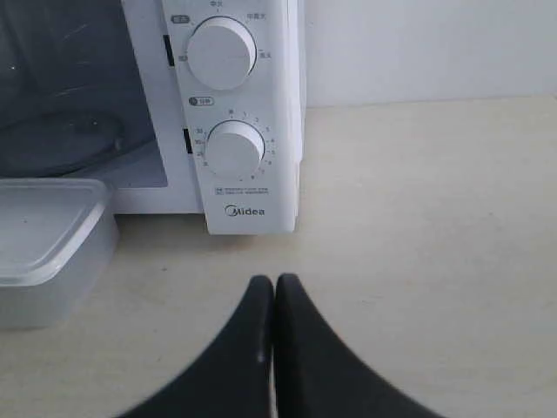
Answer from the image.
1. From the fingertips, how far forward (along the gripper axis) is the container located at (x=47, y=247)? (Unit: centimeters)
Approximately 20.2 cm.
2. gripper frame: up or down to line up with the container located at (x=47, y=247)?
Down.
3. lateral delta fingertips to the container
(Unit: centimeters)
Left by 17.7 cm.
